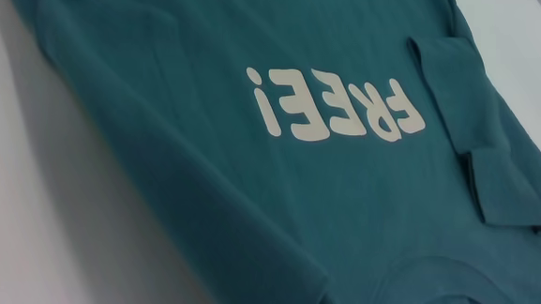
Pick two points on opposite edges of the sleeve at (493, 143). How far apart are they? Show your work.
Real size ≈ 18.9 cm
Opposite edges: (449, 37), (527, 225)
Size in pixels = √((527 − 449)² + (225 − 37)²) = 204 px
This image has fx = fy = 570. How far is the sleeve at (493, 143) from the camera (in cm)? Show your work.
Distance from the camera = focal length × real size / size in pixels = 570 × 18.9 / 204 = 52.8 cm
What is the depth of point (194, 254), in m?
0.245
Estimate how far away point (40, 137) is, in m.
0.255
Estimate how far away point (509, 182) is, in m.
0.475
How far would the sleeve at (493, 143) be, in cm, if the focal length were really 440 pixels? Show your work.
Distance from the camera = focal length × real size / size in pixels = 440 × 18.9 / 204 = 40.8 cm
